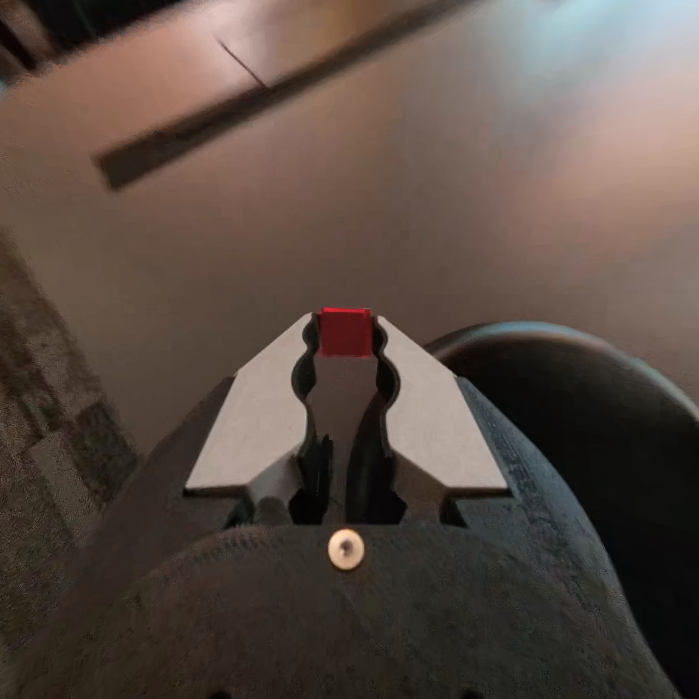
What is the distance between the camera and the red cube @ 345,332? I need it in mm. about 138 mm
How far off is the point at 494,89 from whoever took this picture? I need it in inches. about 12 in
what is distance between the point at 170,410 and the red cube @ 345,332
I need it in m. about 0.15 m
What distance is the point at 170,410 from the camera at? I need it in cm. about 21 cm
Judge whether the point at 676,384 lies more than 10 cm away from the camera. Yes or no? yes
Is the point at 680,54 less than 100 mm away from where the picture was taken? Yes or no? no
